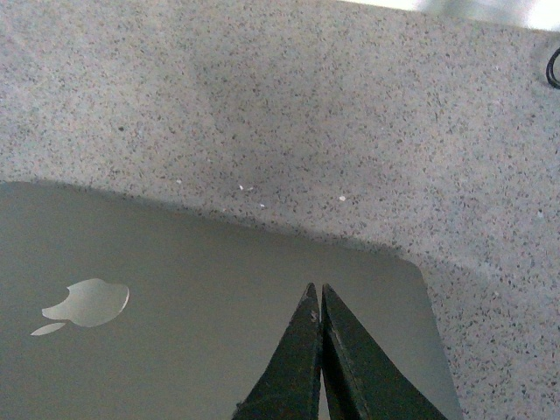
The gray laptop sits 8.8 inches from the camera.
